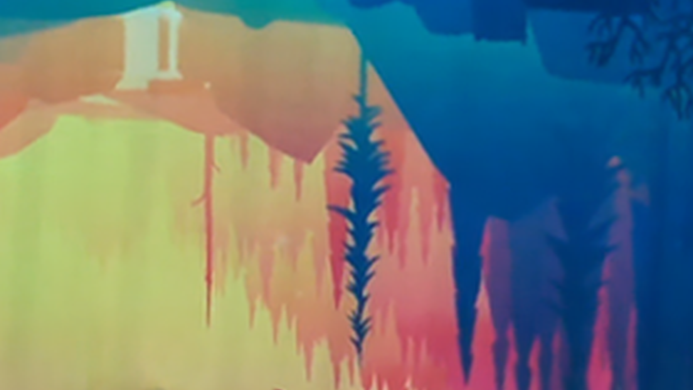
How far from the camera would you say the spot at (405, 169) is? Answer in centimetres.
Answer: Roughly 43.3 cm from the viewpoint.
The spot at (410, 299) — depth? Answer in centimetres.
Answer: The spot at (410, 299) sits about 43.5 cm away.
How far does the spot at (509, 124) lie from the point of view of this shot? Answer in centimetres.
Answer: Approximately 44.1 cm.
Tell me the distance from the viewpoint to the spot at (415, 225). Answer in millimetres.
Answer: Maybe 435 mm.
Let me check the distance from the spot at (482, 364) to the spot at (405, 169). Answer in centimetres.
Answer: Just about 8.2 cm.
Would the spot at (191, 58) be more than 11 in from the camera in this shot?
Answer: Yes.
